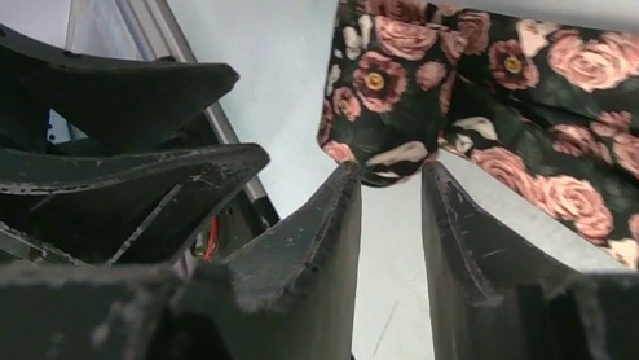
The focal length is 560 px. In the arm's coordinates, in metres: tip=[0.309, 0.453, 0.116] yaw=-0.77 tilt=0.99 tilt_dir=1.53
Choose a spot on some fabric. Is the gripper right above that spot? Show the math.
Fabric: at (590, 114)
Where the gripper would land: (572, 110)
Error right in the image ≈ 0.007 m
Error up in the image ≈ 0.000 m
Image right, in the arm's axes = (cos(yaw), sin(yaw)) = (cos(-0.77), sin(-0.77)) = (0.718, -0.696)
Image up, in the arm's axes = (-sin(yaw), cos(yaw)) = (0.696, 0.718)
Move = error right × image right + error up × image up = 0.007 × (0.718, -0.696) + 0.000 × (0.696, 0.718) = (0.005, -0.005) m
Goal = tip + move = (0.309, 0.453) + (0.005, -0.005) = (0.314, 0.448) m
Distance to move = √(0.005² + (-0.005)²) = 0.007 m
Lined up (within 0.02 m)? 0.007 < 0.02, so yes
